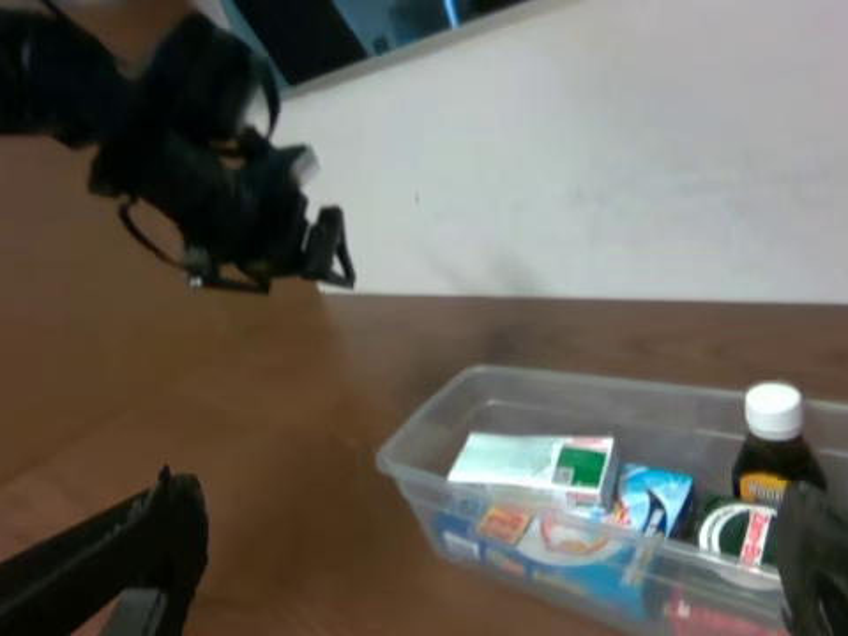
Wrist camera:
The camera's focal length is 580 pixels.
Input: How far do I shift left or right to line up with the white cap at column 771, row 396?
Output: right: 15.9 centimetres
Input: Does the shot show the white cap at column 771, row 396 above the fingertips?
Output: yes
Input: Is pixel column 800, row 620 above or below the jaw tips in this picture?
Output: below
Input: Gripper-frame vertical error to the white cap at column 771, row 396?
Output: down: 10.6 centimetres
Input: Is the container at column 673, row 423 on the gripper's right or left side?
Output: right
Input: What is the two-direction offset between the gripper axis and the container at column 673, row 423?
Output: right: 12.6 centimetres; down: 16.1 centimetres
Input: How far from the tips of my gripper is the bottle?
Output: 29.0 centimetres
